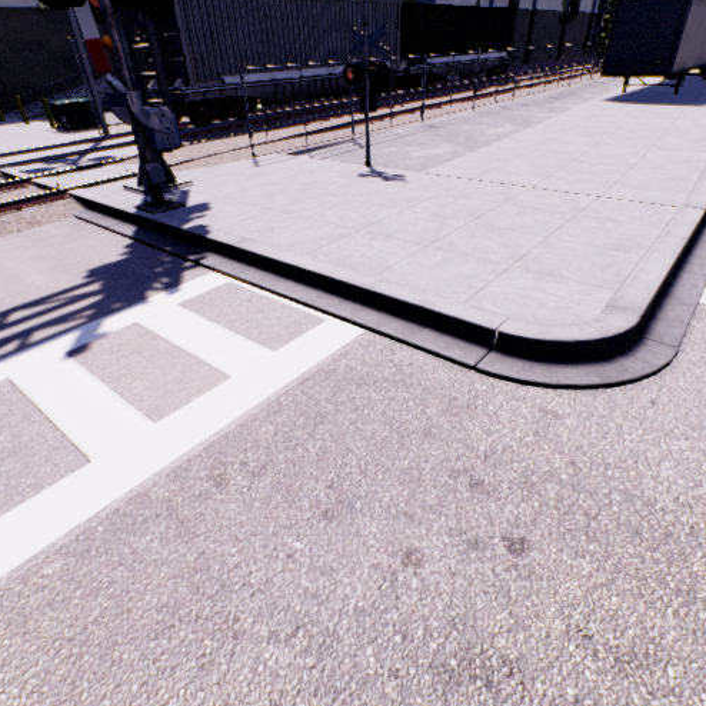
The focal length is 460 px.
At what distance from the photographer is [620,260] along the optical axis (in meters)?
5.86

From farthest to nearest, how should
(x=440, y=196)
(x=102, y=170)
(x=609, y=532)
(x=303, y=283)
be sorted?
1. (x=102, y=170)
2. (x=440, y=196)
3. (x=303, y=283)
4. (x=609, y=532)

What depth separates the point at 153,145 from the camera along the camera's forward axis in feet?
26.4

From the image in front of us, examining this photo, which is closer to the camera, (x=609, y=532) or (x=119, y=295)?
(x=609, y=532)

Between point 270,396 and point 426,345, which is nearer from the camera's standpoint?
point 270,396

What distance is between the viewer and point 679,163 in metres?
9.98

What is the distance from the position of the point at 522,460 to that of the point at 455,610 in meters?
1.31

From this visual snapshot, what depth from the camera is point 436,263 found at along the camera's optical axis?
601 cm

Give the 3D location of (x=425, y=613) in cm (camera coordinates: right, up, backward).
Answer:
(41, -147, -260)

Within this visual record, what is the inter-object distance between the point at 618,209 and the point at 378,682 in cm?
788

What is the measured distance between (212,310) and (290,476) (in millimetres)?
2992

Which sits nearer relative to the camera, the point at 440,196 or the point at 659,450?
the point at 659,450

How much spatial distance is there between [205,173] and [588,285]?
927 cm

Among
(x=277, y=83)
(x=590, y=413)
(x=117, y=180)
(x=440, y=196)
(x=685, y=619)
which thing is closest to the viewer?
(x=685, y=619)

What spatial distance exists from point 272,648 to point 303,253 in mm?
5020

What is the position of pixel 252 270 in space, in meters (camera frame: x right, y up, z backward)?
(-1.45, 1.18, -6.54)

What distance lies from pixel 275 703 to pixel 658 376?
411 cm

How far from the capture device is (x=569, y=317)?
186 inches

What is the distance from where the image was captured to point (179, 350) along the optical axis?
4.98 metres

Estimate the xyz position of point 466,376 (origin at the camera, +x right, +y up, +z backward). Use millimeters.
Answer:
(1090, -225, -4404)

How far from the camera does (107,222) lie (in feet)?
28.7

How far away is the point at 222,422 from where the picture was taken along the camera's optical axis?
157 inches

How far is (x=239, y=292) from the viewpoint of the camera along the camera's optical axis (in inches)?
242
